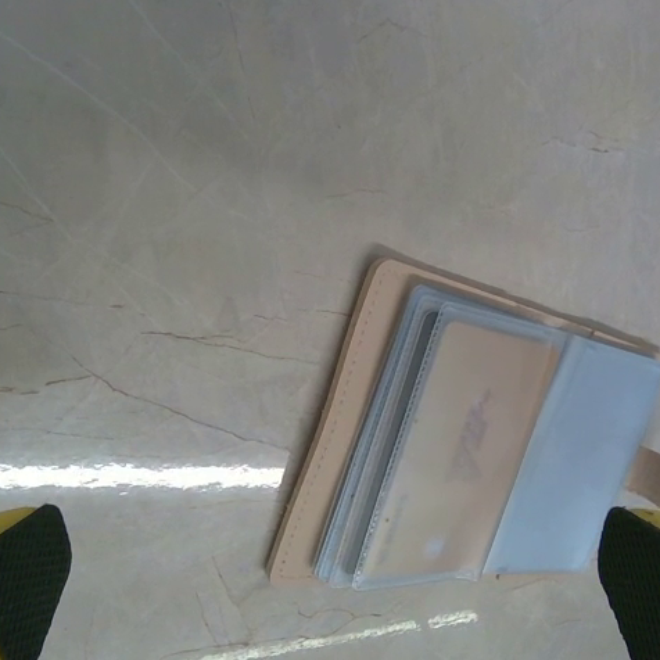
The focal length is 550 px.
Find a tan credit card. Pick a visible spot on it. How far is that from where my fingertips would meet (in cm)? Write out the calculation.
Where the fingertips would meet: at (333, 537), depth ~ 9.3 cm
Tan credit card: at (483, 393), depth ~ 17.5 cm
Forward = object depth - fingertip depth = 17.5 - 9.3 = 8.2 cm
Right of the fingertips ~ 4.9 cm
Down from the fingertips ~ -1.5 cm
Total distance = sqrt(forward**2 + right**2 + down**2) = sqrt(8.2**2 + 4.9**2 + (-1.5)**2) = 9.7 cm
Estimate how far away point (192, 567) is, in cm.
15.4
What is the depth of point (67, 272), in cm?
11.9
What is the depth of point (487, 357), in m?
0.172
